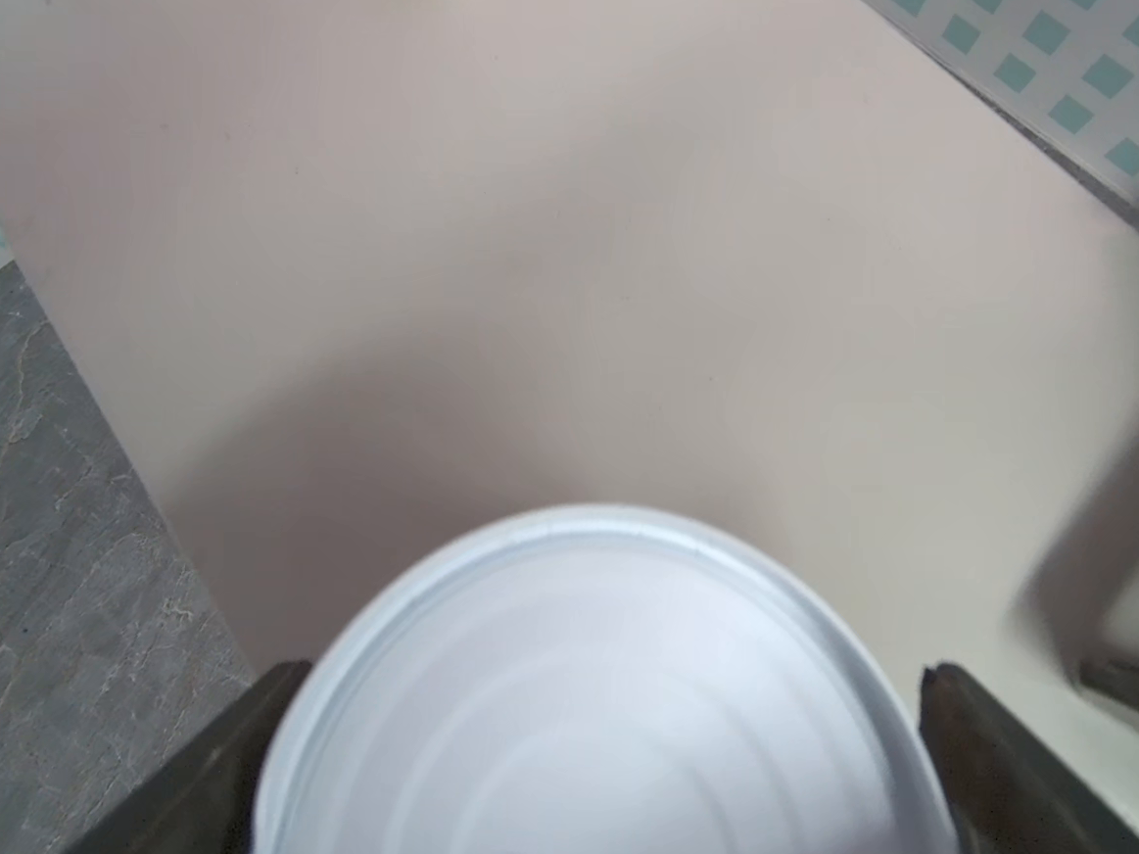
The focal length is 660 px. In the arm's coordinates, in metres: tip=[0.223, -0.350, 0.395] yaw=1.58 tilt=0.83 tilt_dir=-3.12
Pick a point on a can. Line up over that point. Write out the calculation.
Can: pixel (596, 740)
Where the gripper would land: (607, 710)
Gap right in the image ≈ -0.001 m
Gap up in the image ≈ 0.000 m
Image right, in the arm's axes = (cos(yaw), sin(yaw)) = (cos(1.58), sin(1.58)) = (-0.009, 1.000)
Image up, in the arm's axes = (-sin(yaw), cos(yaw)) = (-1.000, -0.009)
Move = gap right × image right + gap up × image up = -0.001 × (-0.009, 1.000) + 0.000 × (-1.000, -0.009) = (0.000, -0.001) m
Target = tip + move = (0.223, -0.350) + (0.000, -0.001) = (0.223, -0.351) m
Distance to move = √(0.000² + (-0.001)²) = 0.001 m
Lined up before the move (within 0.02 m)? 0.001 < 0.02, so yes
